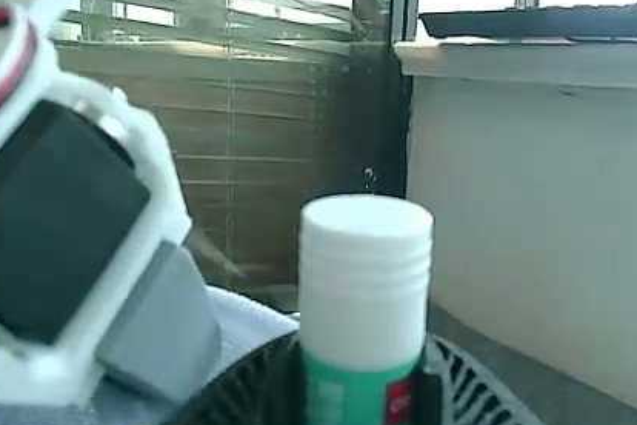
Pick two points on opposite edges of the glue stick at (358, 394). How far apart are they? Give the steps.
Actual size ≈ 1.8 cm
Opposite edges: (304, 393), (411, 395)
Size in pixels = √((411 − 304)² + (395 − 393)²) = 107 px
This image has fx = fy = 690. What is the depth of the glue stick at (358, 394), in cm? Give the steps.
Depth = focal length × actual size / size in pixels = 690 × 1.8 / 107 = 11.6 cm
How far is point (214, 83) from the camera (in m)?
0.671
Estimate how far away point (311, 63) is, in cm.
72.2
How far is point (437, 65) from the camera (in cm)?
67.8
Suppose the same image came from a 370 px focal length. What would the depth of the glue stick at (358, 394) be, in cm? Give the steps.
Depth = focal length × actual size / size in pixels = 370 × 1.8 / 107 = 6.2 cm
